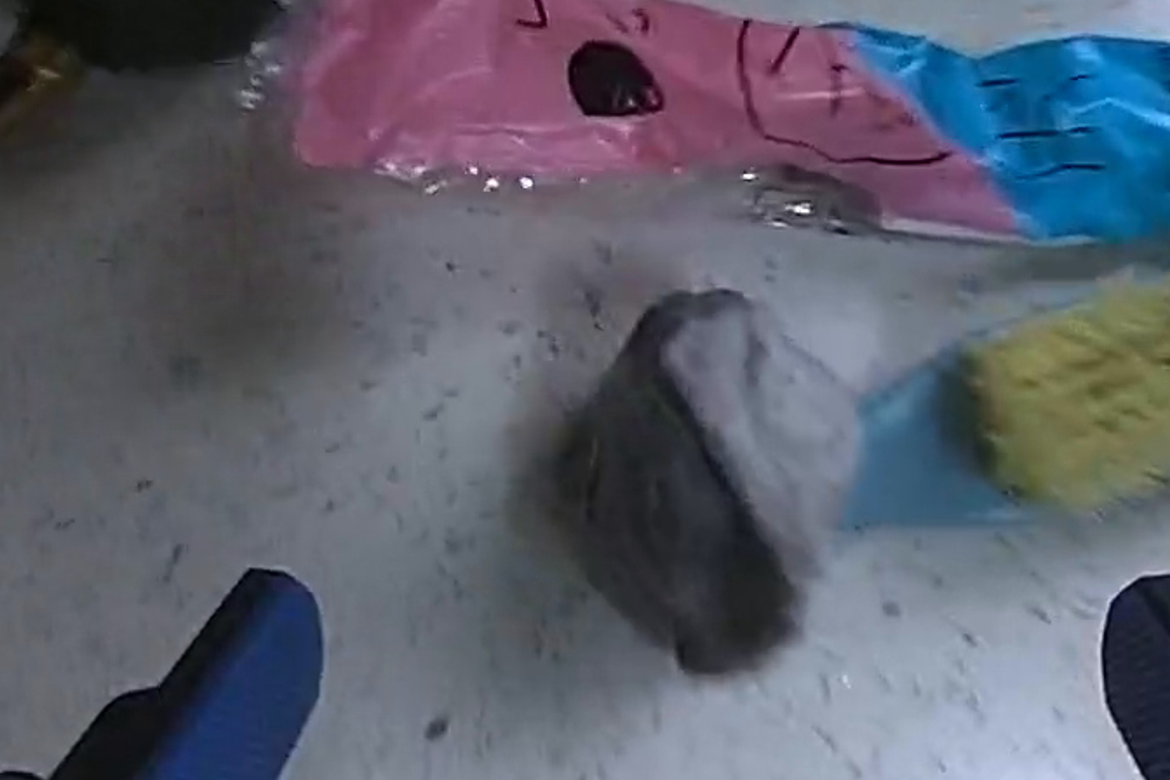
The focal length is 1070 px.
**If this photo were flipped left to right, would the crumpled grey wad seen at (x=707, y=484) appear to the left or right of the yellow-bristled scrub brush seen at (x=1143, y=380)?**
right

**If you stood where the camera is, facing the same way, which way, left or right, would you turn your head to look straight at the yellow-bristled scrub brush seen at (x=1143, y=380)?**
right

